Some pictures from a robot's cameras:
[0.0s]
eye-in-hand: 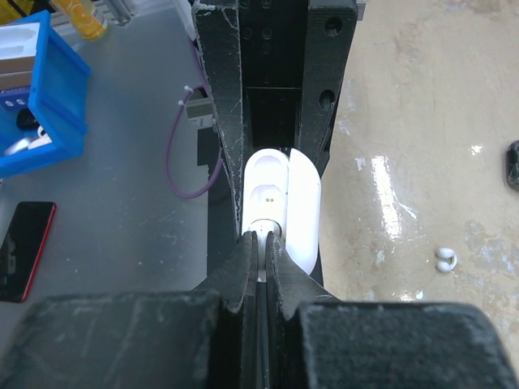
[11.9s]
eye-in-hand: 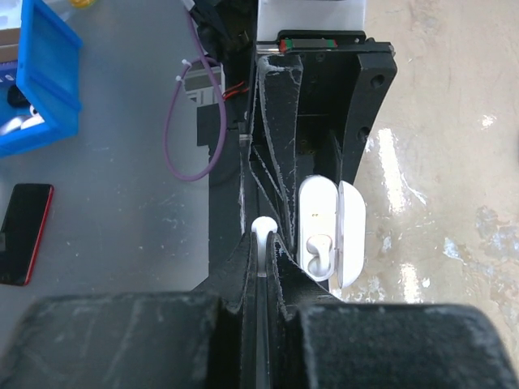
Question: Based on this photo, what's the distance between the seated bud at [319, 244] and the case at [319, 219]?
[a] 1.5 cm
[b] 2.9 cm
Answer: [a] 1.5 cm

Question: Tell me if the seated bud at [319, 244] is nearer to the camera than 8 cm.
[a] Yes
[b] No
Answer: [b] No

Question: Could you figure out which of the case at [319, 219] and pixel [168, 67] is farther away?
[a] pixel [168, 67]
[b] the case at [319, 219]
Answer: [a] pixel [168, 67]

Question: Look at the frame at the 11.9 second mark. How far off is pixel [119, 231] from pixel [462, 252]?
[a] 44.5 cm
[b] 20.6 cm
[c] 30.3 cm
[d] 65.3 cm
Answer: [a] 44.5 cm

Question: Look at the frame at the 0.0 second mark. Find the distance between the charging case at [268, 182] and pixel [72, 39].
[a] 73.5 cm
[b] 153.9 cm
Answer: [a] 73.5 cm

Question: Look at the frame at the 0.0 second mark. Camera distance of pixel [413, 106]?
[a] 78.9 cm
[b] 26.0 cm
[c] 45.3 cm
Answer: [c] 45.3 cm

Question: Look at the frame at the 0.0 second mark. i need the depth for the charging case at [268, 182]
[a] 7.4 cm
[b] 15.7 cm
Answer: [b] 15.7 cm

